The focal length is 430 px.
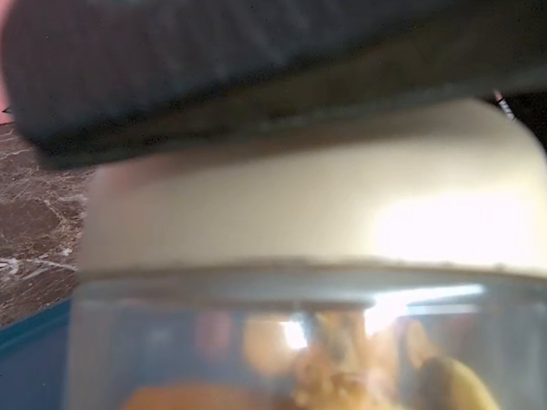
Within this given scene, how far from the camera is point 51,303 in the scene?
371 mm

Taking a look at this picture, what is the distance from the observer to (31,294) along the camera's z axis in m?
0.374

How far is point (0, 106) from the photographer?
59.1 cm

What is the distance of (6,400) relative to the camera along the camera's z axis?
302 millimetres

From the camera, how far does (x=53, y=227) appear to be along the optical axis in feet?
1.436
